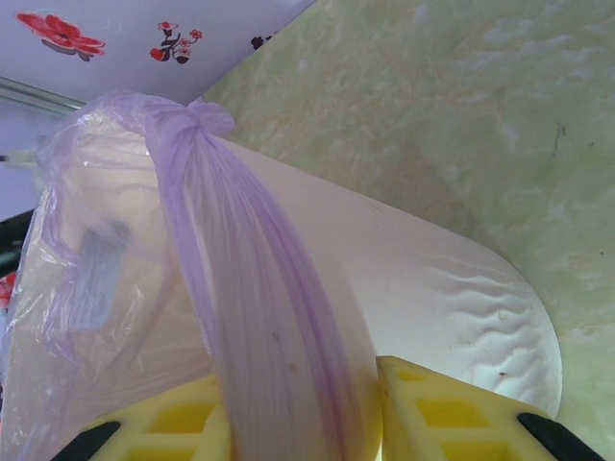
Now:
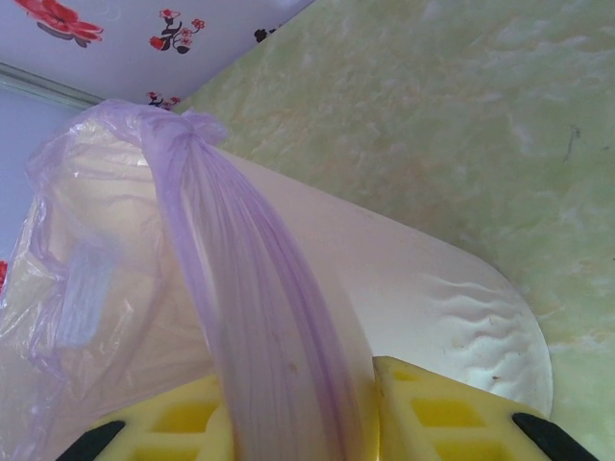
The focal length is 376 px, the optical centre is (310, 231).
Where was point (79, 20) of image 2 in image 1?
[81, 36]
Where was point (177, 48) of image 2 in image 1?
[176, 58]
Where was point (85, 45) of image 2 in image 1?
[88, 59]
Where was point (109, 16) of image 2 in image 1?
[109, 31]
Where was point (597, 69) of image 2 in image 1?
[580, 67]
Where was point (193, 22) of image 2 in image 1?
[191, 33]
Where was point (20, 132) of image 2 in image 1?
[28, 145]
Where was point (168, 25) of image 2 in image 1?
[167, 36]
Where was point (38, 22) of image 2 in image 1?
[43, 39]
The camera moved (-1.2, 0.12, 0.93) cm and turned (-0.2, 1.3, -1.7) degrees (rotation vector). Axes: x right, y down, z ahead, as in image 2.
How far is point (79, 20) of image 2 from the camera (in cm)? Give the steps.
Match in image 1: (81, 36)
Lens distortion: small
Corrected for the turn = (81, 36) rotated by (0.2, -1.3, 1.7) degrees = (75, 25)
Disparity in y = 25 − 20 = 5 px, too small to triangulate
Depth by eye ≈ 58.8 cm
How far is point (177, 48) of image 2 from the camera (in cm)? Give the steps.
Match in image 1: (176, 58)
Lens distortion: small
Corrected for the turn = (176, 58) rotated by (0.2, -1.3, 1.7) degrees = (171, 51)
Disparity in x = 171 − 177 = -6 px, too small to triangulate
Depth by eye ≈ 65.2 cm
